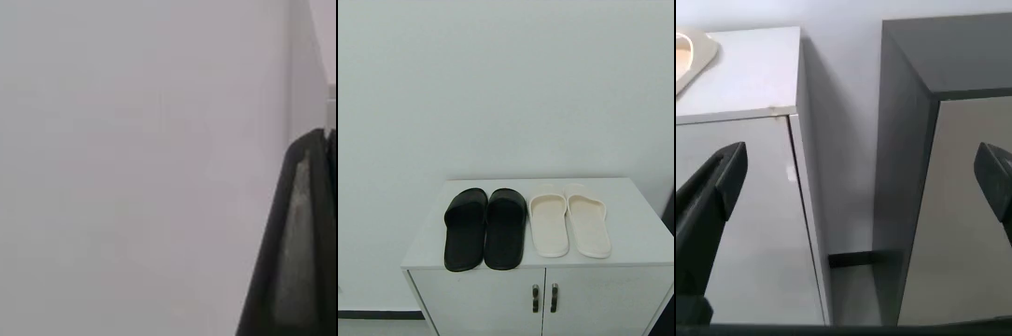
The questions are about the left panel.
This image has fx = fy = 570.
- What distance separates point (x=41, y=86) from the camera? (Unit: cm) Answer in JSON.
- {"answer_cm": 58.5}
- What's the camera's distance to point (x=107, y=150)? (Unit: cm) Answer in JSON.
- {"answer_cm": 62.4}
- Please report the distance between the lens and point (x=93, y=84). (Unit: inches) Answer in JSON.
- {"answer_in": 22.8}
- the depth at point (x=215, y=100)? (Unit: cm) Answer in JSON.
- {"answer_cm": 57.2}
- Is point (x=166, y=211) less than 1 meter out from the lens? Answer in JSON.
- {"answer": true}
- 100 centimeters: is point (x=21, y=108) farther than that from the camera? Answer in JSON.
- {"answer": false}
